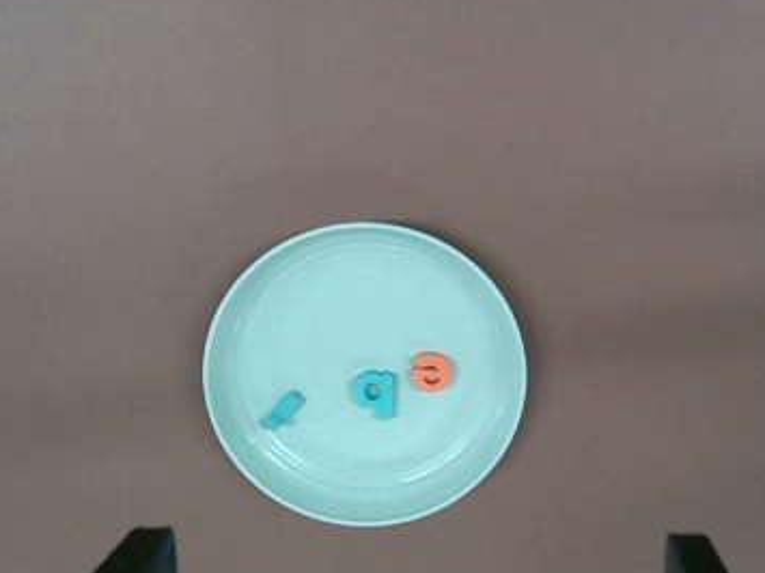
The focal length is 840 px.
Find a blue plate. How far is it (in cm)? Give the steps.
Position in the image: (356, 427)
Endpoints: (203, 374), (524, 374)
Size in the image = 524 - 203 = 321 px
Real size ~ 19.8 cm
Distance = focal length * real size / size in the image = 840 * 19.8 / 321 = 51.8 cm
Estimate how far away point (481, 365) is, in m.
0.533
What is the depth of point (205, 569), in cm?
56.4
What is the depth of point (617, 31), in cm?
49.9
